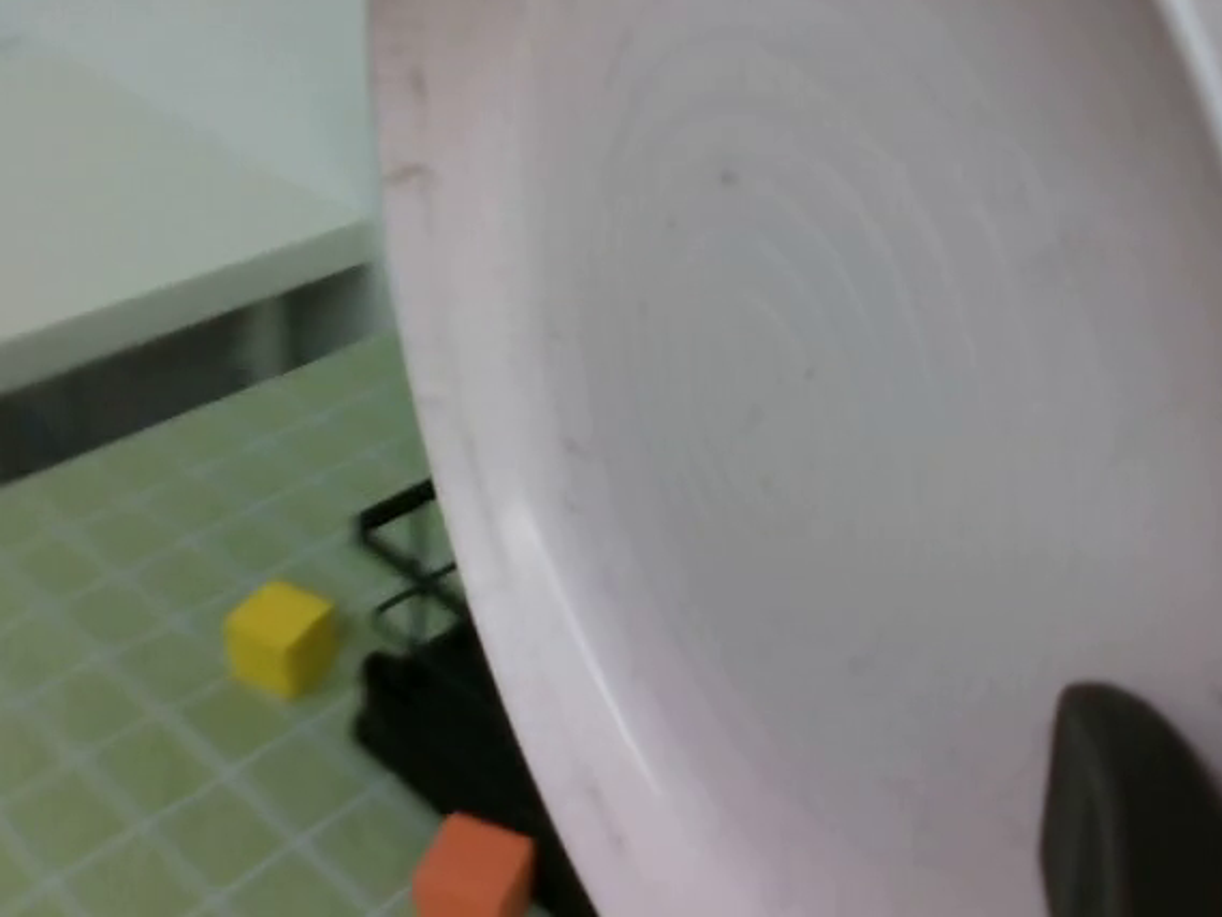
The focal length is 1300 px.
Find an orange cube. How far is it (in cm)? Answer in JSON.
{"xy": [475, 872], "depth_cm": 47.5}
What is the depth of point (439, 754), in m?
0.539
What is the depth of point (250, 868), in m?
0.508
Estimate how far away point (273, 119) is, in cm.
92.1
